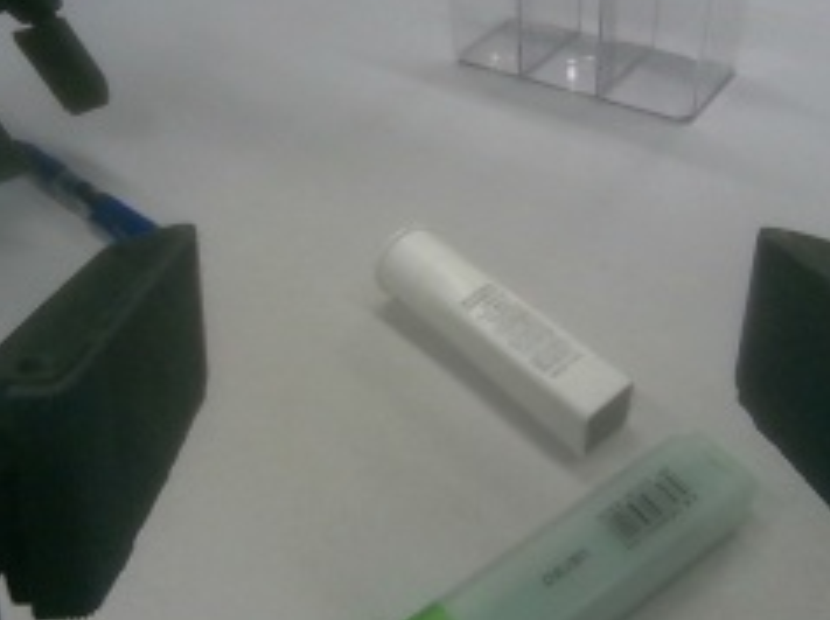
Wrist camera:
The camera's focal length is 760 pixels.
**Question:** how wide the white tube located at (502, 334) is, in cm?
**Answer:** about 2.2 centimetres

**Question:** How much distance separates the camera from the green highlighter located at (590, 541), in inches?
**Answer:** about 6.8 inches

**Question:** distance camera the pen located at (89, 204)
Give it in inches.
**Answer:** about 12.3 inches

